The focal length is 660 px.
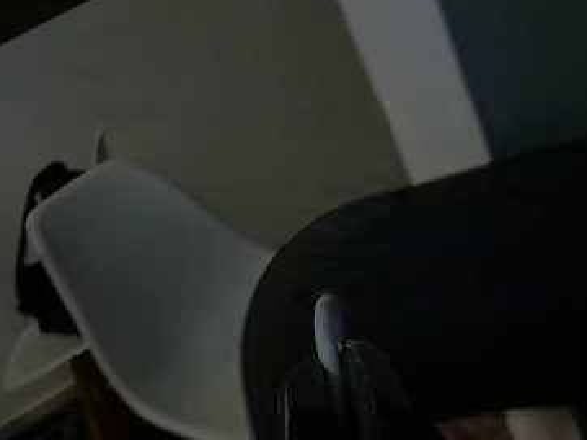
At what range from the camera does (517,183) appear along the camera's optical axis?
457 millimetres

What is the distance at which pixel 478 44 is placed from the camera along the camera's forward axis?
0.47 m

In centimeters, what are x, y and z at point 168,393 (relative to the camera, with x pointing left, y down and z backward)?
(18.2, 25.3, -94.7)

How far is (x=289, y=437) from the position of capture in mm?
81

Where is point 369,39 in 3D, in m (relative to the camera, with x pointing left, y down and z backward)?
(-0.059, -0.139, -0.528)

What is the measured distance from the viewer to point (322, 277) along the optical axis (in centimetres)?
49.1

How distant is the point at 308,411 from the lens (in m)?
0.09

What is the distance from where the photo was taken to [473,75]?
0.47 m

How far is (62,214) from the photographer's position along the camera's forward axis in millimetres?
1015

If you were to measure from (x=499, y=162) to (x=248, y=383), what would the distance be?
24.4 cm

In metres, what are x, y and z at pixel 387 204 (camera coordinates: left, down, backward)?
(-0.070, -0.011, -0.497)

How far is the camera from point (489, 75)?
1.565ft

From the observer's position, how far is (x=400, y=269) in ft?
1.54
